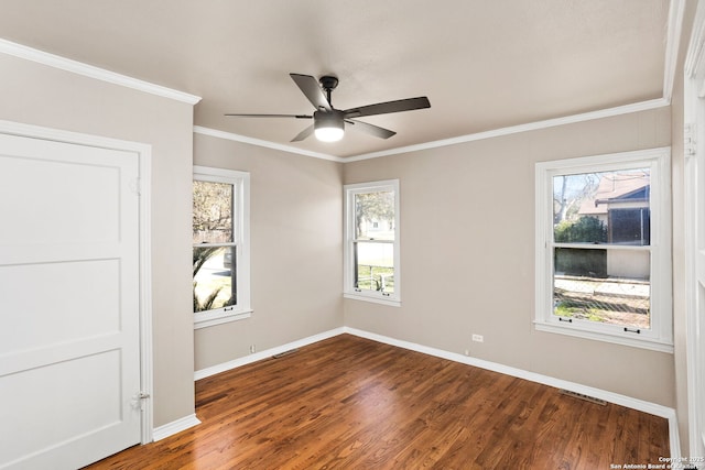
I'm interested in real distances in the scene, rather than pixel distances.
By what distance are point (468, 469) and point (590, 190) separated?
2658 millimetres

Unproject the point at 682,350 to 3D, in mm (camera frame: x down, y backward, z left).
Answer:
(671, -2055, -1914)

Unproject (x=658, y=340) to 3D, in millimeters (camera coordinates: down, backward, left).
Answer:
(884, -2961, -2556)

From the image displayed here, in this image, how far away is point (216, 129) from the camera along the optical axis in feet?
12.4

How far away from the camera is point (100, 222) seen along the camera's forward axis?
2395 millimetres

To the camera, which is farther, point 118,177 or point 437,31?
point 118,177

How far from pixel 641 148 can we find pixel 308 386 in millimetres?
3697

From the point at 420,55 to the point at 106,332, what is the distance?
2.77 meters

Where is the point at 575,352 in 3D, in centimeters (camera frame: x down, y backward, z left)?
(112, -338, -213)

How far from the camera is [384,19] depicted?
5.96 ft

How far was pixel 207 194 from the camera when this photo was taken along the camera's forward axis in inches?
153

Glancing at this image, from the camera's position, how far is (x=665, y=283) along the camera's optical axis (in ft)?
9.57

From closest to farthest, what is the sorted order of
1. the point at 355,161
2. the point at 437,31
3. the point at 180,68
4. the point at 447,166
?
1. the point at 437,31
2. the point at 180,68
3. the point at 447,166
4. the point at 355,161

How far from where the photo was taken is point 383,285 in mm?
4980

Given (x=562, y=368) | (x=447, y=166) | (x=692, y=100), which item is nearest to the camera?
(x=692, y=100)

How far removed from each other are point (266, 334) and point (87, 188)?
8.60 feet

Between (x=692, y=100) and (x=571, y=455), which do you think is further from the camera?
(x=571, y=455)

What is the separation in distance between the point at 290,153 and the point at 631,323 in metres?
4.04

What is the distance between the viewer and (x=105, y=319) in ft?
7.97

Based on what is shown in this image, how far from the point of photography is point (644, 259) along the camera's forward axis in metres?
3.09

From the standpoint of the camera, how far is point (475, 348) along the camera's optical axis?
13.2ft

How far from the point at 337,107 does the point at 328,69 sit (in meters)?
0.72

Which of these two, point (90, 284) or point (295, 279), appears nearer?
point (90, 284)
